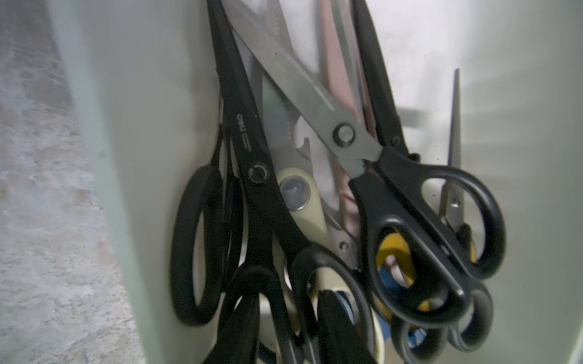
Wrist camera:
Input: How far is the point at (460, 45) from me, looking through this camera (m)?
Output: about 0.107 m
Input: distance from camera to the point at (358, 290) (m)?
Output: about 0.094 m
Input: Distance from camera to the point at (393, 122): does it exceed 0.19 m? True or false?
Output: false
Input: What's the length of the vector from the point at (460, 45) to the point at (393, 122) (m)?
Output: about 0.053 m
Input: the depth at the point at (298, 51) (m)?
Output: about 0.105 m
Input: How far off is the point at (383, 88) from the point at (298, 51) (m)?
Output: about 0.047 m
